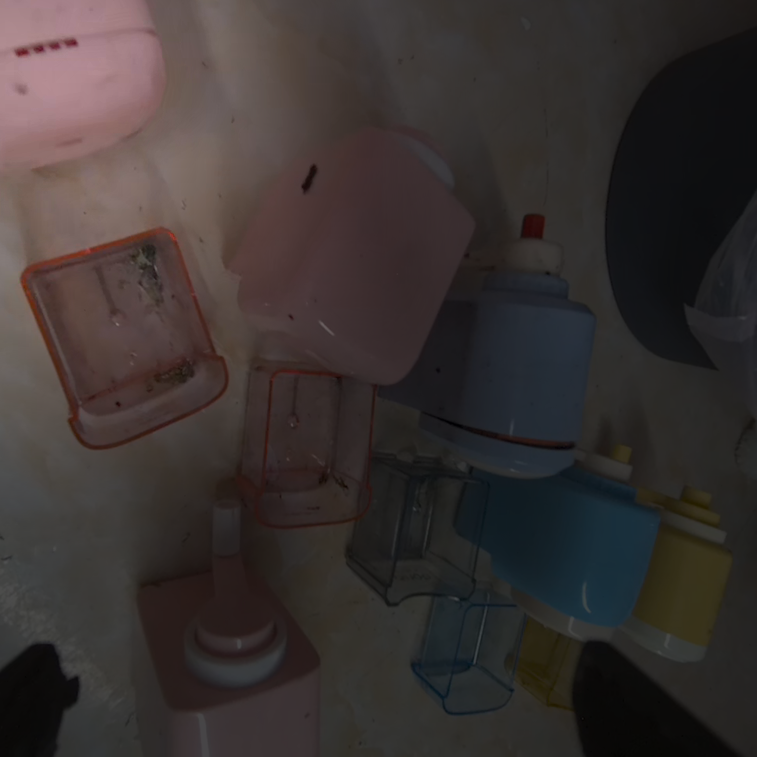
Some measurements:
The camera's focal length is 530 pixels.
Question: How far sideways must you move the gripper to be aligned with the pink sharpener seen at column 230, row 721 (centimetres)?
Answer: left by 2.7

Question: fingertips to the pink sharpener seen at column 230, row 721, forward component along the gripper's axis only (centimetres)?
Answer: 3.9

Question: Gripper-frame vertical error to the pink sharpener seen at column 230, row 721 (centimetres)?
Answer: down by 7.9

